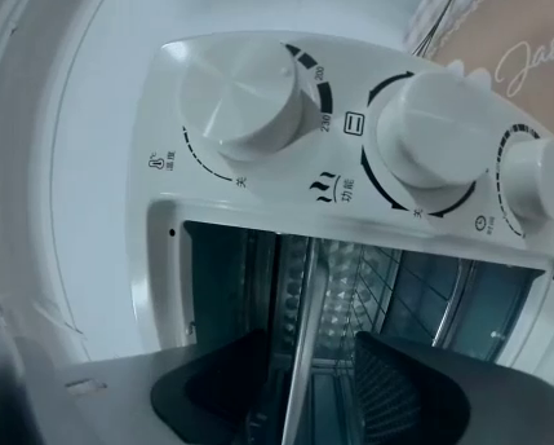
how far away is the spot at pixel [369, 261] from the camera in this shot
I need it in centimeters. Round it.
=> 30 centimeters
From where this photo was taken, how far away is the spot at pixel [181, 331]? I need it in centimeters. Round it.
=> 9 centimeters
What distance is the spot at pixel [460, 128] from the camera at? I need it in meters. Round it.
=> 0.04 meters
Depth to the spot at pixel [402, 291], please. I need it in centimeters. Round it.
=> 23 centimeters
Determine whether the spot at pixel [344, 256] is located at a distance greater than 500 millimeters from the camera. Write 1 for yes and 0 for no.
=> 0
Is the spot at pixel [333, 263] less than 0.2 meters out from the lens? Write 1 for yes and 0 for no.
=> 0
